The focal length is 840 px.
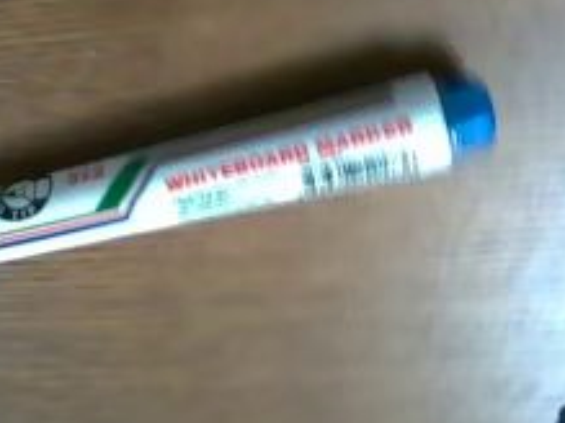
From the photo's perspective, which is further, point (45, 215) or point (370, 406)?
point (370, 406)

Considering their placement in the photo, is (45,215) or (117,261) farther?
(117,261)

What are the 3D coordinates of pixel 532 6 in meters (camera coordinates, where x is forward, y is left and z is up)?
(0.154, -0.044, 0.037)

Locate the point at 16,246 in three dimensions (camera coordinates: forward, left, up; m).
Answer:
(0.157, 0.051, -0.007)

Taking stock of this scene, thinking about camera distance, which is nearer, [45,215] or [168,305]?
[45,215]

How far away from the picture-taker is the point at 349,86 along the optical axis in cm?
16.0

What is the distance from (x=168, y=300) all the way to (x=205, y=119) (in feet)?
0.14

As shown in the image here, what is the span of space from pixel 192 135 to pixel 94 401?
0.237 ft

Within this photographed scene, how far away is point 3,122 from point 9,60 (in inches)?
0.51

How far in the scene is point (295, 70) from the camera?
0.16 meters

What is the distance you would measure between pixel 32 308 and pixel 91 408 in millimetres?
29

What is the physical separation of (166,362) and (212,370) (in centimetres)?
1.0

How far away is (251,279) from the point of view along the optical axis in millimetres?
178

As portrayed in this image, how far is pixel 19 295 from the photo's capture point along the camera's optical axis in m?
0.18

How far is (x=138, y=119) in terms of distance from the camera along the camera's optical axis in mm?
162

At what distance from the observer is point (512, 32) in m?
0.16

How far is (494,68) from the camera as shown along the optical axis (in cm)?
15.9

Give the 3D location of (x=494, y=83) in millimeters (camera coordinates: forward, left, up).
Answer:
(160, -39, 24)

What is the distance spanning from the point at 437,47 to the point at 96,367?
100mm

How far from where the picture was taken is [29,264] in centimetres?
17.6

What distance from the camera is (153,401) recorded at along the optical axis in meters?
0.19
